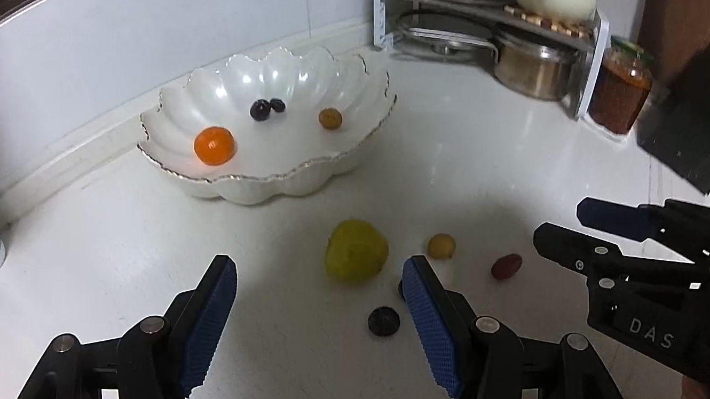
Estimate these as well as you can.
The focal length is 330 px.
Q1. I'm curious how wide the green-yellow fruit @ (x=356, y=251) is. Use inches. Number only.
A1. 1.7

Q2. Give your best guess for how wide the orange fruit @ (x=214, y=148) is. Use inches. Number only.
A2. 1.7

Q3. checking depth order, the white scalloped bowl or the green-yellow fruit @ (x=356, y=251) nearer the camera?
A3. green-yellow fruit

